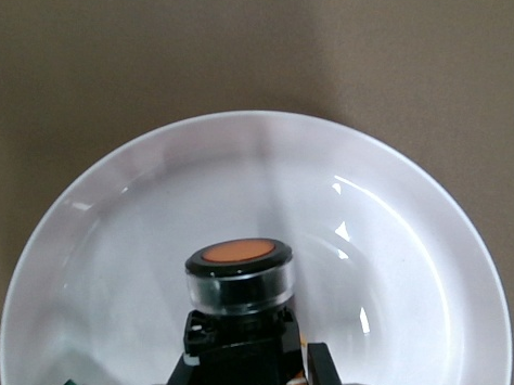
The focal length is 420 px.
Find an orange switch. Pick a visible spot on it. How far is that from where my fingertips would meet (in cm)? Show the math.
Where the fingertips would meet: at (257, 363), depth ≈ 16.4 cm
Orange switch: at (242, 308), depth ≈ 12.3 cm
Forward = object depth - fingertip depth = 12.3 - 16.4 = -4.1 cm
Right of the fingertips ≈ -0.2 cm
Down from the fingertips ≈ -3.1 cm
Distance = √(forward² + right² + down²) = √((-4.1)² + (-0.2)² + (-3.1)²) = 5.1 cm
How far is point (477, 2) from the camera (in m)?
0.156
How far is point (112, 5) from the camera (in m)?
0.154
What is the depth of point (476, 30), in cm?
15.7
